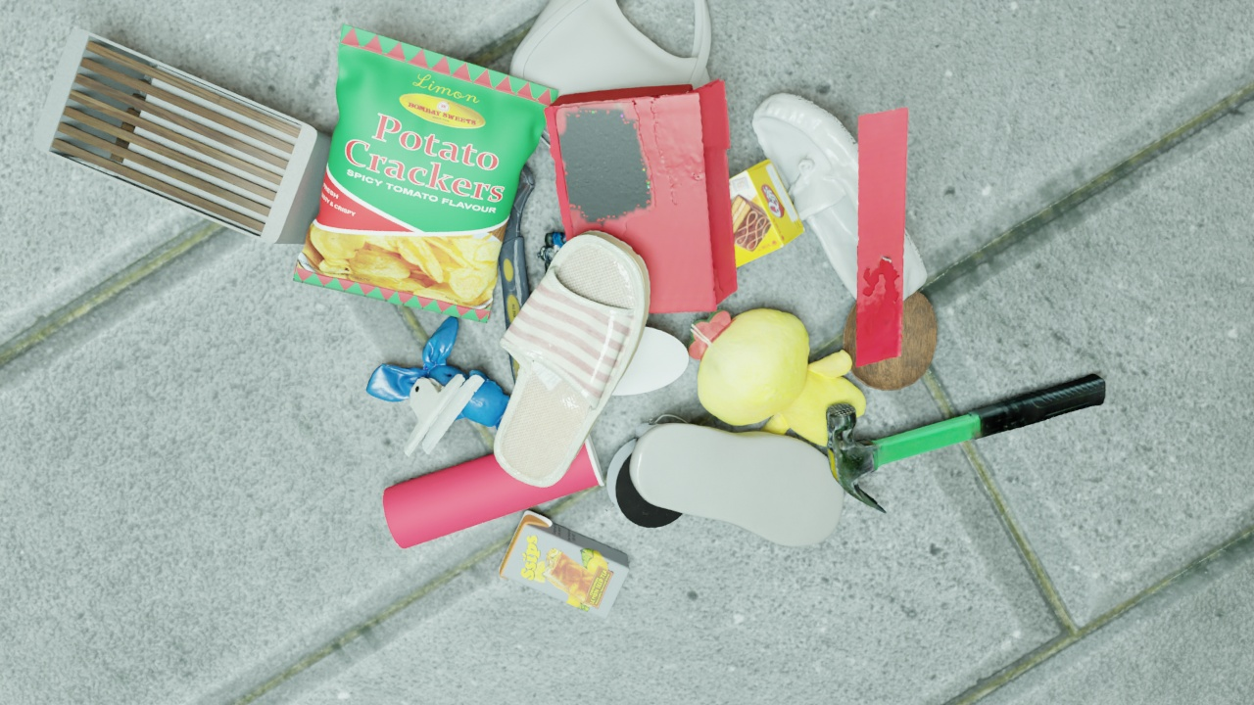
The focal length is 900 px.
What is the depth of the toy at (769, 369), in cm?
93.7
